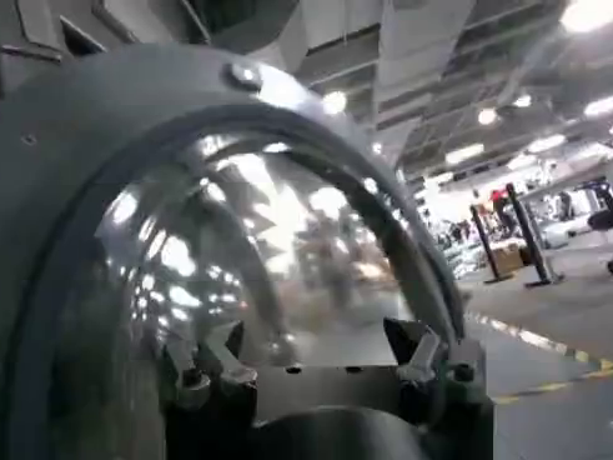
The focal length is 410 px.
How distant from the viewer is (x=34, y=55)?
376 mm

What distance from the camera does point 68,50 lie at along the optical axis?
1.381ft

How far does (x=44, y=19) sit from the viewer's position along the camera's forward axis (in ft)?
1.299

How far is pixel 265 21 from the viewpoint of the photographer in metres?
4.861

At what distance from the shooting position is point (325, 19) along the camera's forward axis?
17.368ft
